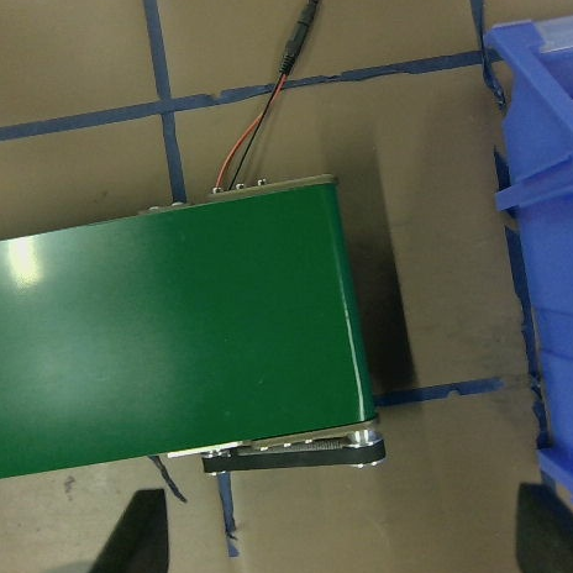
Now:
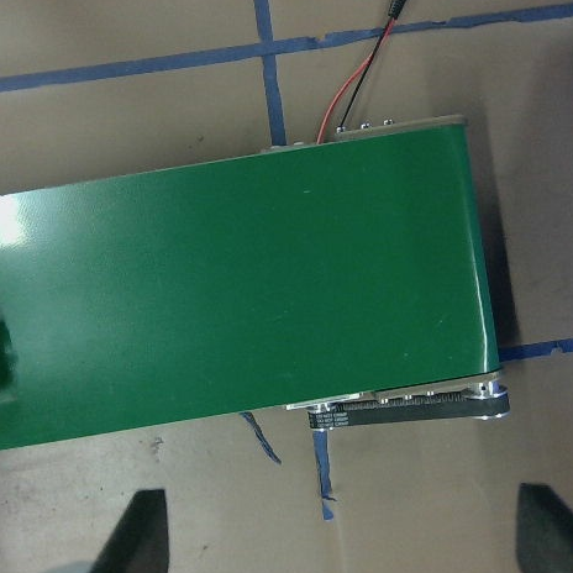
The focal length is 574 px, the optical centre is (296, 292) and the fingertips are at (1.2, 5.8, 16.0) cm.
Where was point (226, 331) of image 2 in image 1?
[117, 383]
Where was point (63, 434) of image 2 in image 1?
out of view
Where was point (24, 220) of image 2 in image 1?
out of view
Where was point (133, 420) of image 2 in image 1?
[43, 463]
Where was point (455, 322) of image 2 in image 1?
[329, 375]
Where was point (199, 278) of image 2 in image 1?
[91, 333]
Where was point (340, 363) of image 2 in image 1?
[223, 413]
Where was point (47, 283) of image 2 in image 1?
out of view
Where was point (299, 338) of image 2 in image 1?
[184, 390]
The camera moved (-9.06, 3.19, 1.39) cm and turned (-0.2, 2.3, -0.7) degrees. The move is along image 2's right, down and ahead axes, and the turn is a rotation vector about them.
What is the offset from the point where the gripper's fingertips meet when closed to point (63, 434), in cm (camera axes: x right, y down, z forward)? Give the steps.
In image 1: out of view, so can't triangulate
Depth ≈ 34.3 cm
Right of the camera = (x - centre x) · depth / focal length = (63 - 296) · 34.3 / 574 = -13.9 cm
Down from the camera = (y - centre y) · depth / focal length = (434 - 292) · 34.3 / 574 = 8.5 cm
From the fingertips = (right, down, depth) - fingertips = (-13.9, 8.5, 34.3) - (1.2, 5.8, 16.0) = (-15.1, 2.7, 18.3) cm
Between the fingers? no
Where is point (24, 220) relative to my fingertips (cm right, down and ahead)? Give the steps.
In image 1: out of view, so can't triangulate
Depth ≈ 34.0 cm
Right of the camera = (x - centre x) · depth / focal length = (24 - 296) · 34.0 / 574 = -16.1 cm
Down from the camera = (y - centre y) · depth / focal length = (220 - 292) · 34.0 / 574 = -4.3 cm
From the fingertips = (right, down, depth) - fingertips = (-16.1, -4.3, 34.0) - (1.2, 5.8, 16.0) = (-17.3, -10.1, 18.0) cm
Between the fingers? no
